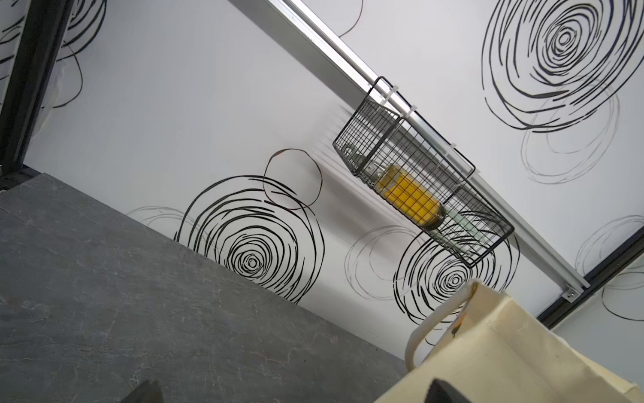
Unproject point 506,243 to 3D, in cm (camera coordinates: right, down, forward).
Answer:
(43.6, 9.8, 73.1)

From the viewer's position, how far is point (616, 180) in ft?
2.35

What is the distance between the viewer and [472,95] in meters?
0.58

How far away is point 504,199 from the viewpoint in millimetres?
644

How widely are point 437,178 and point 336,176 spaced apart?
197 millimetres

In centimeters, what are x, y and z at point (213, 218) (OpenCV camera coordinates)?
(-22.0, 3.4, 55.6)

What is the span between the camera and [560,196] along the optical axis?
0.70m

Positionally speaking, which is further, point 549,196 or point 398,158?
point 549,196

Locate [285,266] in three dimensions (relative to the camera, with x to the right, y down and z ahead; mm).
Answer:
(-84, 138, 630)

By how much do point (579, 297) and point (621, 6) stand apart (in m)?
0.61

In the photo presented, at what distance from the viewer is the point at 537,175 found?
0.67 meters

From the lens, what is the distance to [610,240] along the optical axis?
0.78 m

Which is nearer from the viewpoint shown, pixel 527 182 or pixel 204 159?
pixel 204 159

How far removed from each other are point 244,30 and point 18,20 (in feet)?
0.96

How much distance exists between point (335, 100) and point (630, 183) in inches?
27.98

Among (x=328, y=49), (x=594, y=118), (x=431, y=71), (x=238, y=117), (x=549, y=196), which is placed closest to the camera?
(x=328, y=49)

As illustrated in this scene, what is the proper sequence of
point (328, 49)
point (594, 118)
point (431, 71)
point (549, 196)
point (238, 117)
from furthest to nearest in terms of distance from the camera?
point (549, 196)
point (594, 118)
point (431, 71)
point (238, 117)
point (328, 49)

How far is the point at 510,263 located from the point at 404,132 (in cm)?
46.6

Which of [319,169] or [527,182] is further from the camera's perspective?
[527,182]

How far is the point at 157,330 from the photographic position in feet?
1.13

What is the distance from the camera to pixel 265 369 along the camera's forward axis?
1.364ft

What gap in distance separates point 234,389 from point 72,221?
32.8 centimetres

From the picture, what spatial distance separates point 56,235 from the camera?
0.35m
